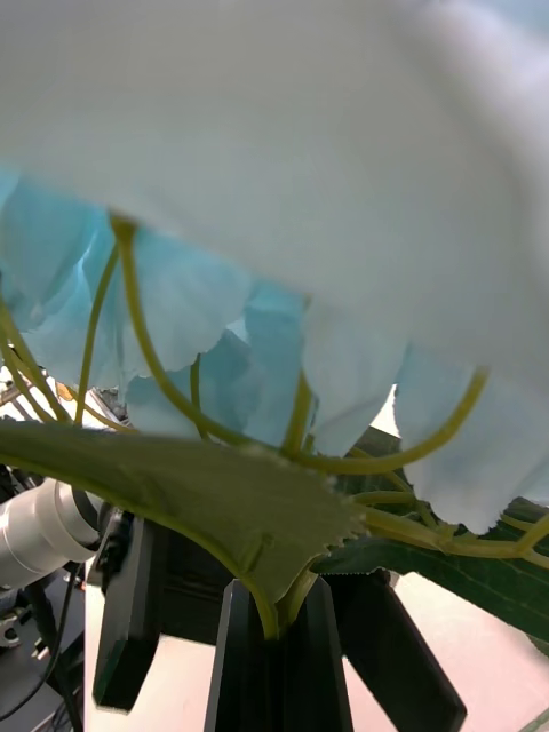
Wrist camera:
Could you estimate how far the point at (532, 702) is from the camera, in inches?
Maybe 15.0 in.
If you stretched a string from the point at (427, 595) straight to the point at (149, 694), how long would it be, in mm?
approx 380 mm
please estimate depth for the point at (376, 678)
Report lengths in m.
It's 0.166 m away.
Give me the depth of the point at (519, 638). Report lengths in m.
0.426 m.
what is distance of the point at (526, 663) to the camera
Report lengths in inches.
Around 16.0 in.
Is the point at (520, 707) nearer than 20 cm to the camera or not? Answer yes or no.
No.
